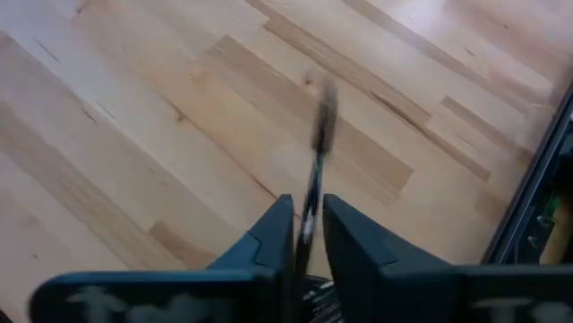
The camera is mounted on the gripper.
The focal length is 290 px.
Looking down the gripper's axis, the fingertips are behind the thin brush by 0.166 m.
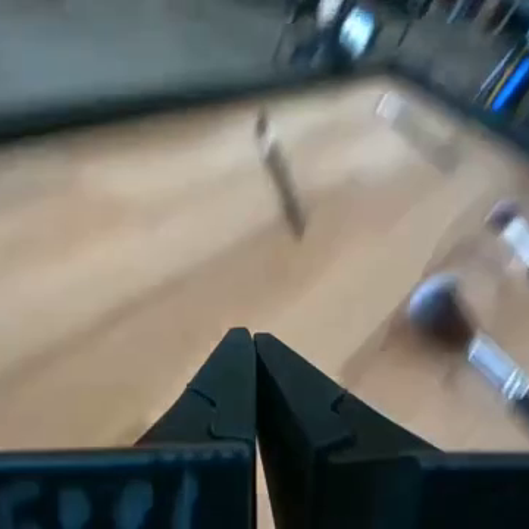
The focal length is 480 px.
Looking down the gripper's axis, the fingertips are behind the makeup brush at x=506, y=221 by 0.285 m.
